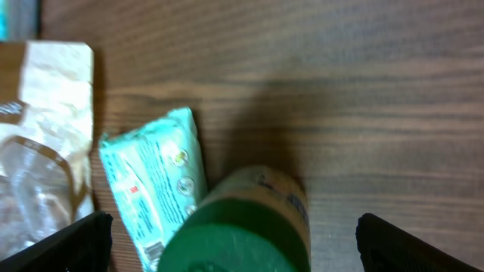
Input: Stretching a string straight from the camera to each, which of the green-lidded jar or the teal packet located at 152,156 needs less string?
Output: The green-lidded jar
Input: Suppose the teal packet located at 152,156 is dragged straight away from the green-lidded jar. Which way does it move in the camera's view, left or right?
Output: Left
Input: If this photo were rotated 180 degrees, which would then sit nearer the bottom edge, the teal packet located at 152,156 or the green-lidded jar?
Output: The teal packet
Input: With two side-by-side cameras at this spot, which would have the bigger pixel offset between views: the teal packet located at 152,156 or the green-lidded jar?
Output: The green-lidded jar
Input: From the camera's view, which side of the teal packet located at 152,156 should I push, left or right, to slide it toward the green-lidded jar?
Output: Left
